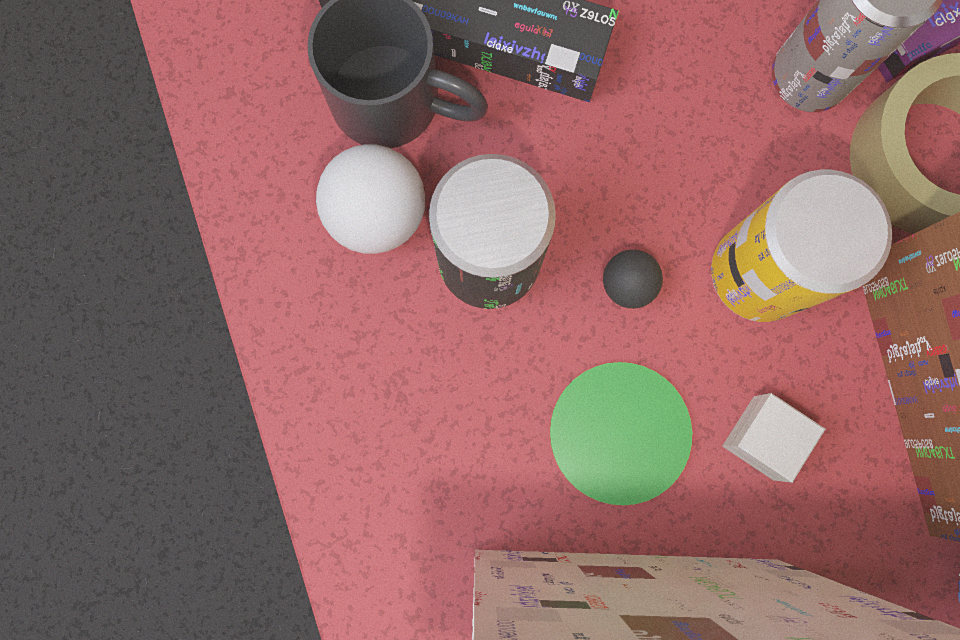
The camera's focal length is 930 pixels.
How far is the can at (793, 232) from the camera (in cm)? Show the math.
Real size ≈ 6.3 cm
Edge pixels: (777, 192), (822, 302)
Apparent size = √((822 − 777)² + (302 − 192)²) = 119 px
Distance = focal length × real size / apparent size = 930 × 6.3 / 119 = 49.2 cm
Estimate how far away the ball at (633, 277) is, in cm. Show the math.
Real size ≈ 3.6 cm
Edge pixels: (633, 249), (633, 308)
Apparent size = 308 − 249 = 59 px
Distance = focal length × real size / apparent size = 930 × 3.6 / 59 = 56.7 cm
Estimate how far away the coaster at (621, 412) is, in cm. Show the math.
Real size ≈ 8.8 cm
Edge pixels: (621, 362), (621, 504)
Apparent size = 504 − 362 = 142 px
Distance = focal length × real size / apparent size = 930 × 8.8 / 142 = 57.6 cm
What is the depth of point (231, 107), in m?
0.616
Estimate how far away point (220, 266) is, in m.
0.602
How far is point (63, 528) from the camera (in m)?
1.251
